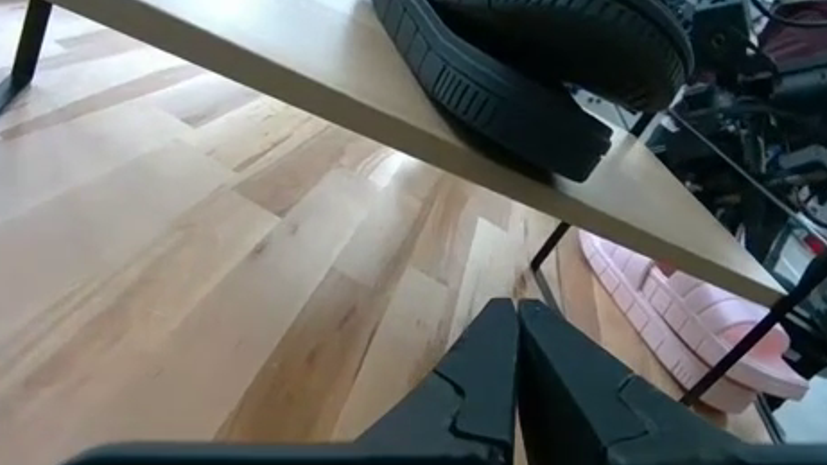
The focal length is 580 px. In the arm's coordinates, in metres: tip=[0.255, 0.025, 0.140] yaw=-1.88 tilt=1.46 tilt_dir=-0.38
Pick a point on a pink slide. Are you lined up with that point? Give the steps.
Pink slide: at (689, 318)
Spot straight below the gripper: below the image
Gap right in the image ≈ 0.268 m
Gap up in the image ≈ 0.318 m
Image right, in the arm's axes = (cos(yaw), sin(yaw)) = (cos(-1.88), sin(-1.88)) = (-0.304, -0.953)
Image up, in the arm's axes = (-sin(yaw), cos(yaw)) = (0.953, -0.304)
Move = gap right × image right + gap up × image up = 0.268 × (-0.304, -0.953) + 0.318 × (0.953, -0.304) = (0.222, -0.352) m
New position = tip + move = (0.255, 0.025) + (0.222, -0.352) = (0.477, -0.327) m
Length of the move = √(0.222² + (-0.352)²) = 0.416 m
Lined up (within 0.02 m)? 0.416 ≥ 0.02, so no
